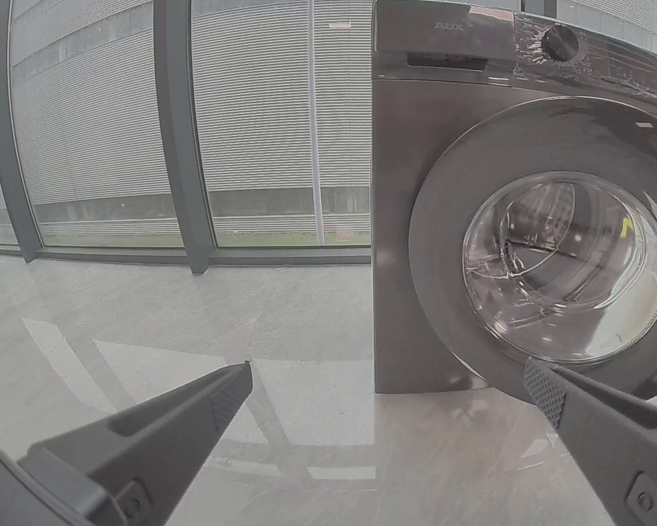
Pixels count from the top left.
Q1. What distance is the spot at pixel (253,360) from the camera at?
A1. approx. 86.6 cm

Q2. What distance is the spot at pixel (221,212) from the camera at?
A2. approx. 134.2 cm

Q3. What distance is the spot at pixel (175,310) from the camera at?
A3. approx. 110.0 cm

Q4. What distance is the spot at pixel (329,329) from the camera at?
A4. approx. 96.3 cm

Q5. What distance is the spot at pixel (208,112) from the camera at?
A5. approx. 110.9 cm

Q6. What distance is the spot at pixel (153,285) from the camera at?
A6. approx. 125.9 cm

